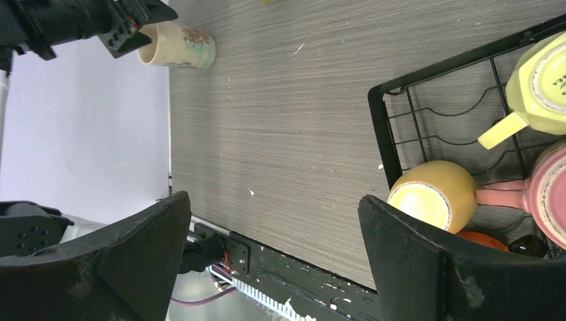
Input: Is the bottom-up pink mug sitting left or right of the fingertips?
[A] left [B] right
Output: [B]
